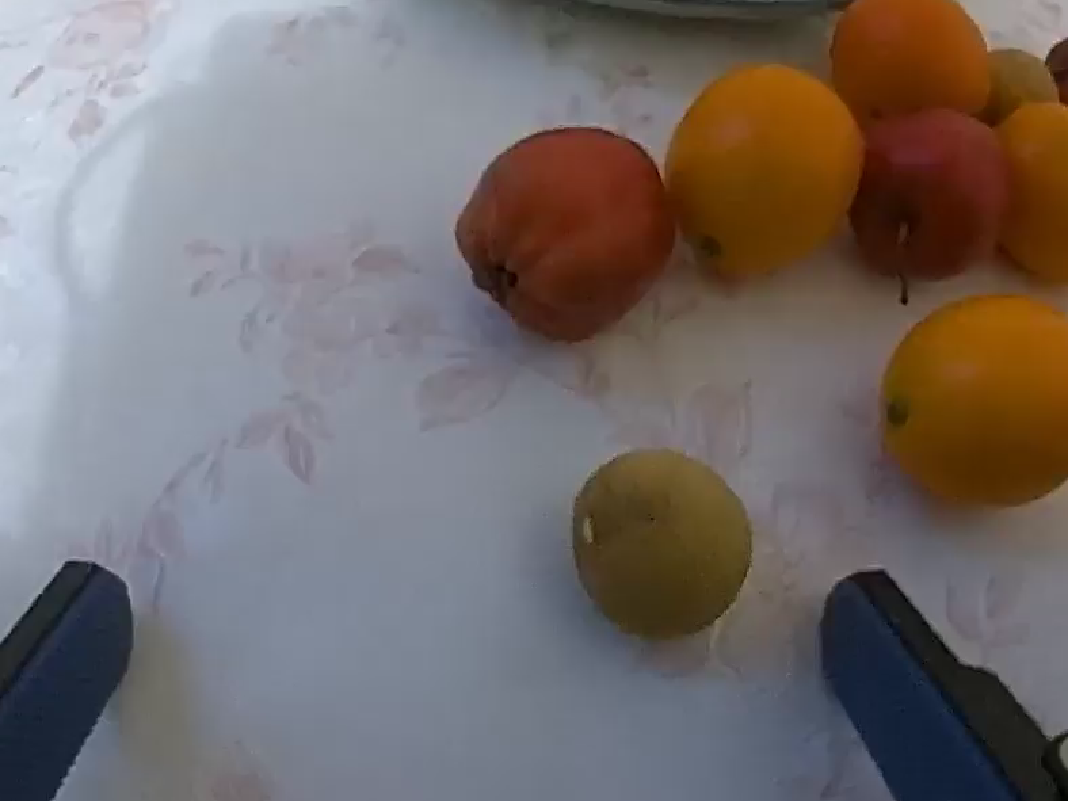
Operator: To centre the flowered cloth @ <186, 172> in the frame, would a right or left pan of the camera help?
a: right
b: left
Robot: b
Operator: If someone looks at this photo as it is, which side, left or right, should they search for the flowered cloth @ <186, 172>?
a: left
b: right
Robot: a
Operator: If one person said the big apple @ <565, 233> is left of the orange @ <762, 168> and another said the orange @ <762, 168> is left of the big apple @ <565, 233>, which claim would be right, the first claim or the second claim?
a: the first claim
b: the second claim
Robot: a
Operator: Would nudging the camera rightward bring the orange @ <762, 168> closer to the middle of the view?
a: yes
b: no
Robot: a
